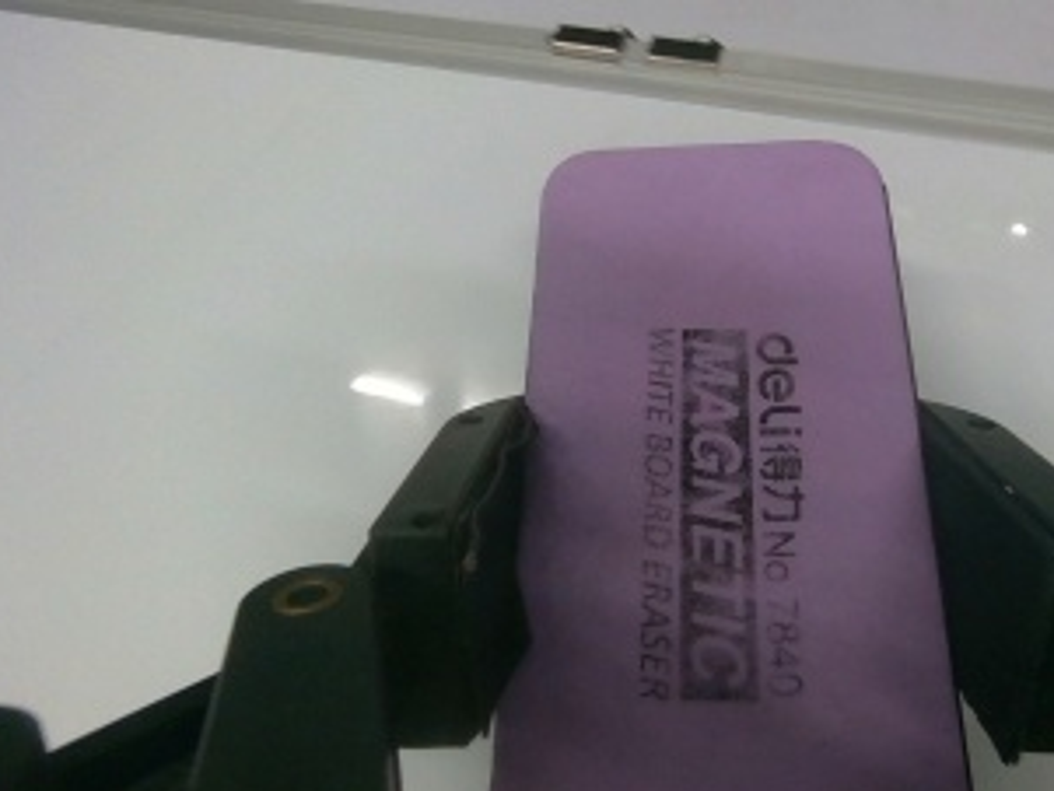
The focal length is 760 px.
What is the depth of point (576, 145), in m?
0.181
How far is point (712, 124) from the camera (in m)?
0.180
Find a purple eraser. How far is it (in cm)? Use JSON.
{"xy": [730, 708], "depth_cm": 7.7}
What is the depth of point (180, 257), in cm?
17.8
